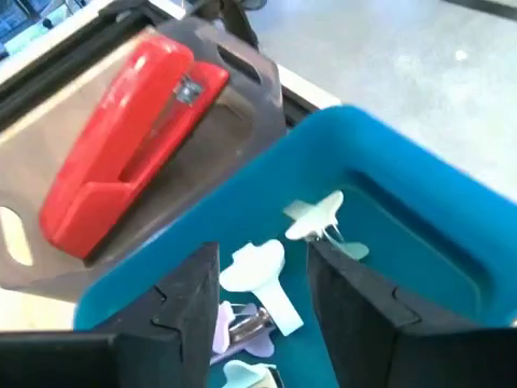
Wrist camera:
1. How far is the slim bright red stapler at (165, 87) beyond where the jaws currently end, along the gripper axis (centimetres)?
15.5cm
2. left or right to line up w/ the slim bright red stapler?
Left
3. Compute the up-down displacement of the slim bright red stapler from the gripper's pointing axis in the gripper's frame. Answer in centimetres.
Up 4.0cm
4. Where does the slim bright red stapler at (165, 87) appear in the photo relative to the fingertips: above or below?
Above
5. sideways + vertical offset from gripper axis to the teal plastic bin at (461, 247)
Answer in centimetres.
Right 10.5cm / down 3.2cm
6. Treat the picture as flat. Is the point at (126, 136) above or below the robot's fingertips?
Above
